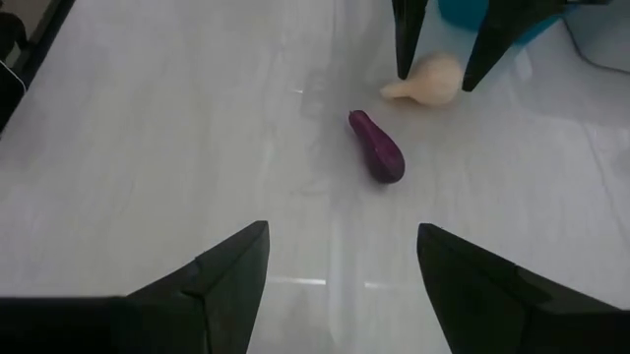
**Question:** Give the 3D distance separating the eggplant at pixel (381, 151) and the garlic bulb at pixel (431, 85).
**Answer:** Best guess: 8 centimetres.

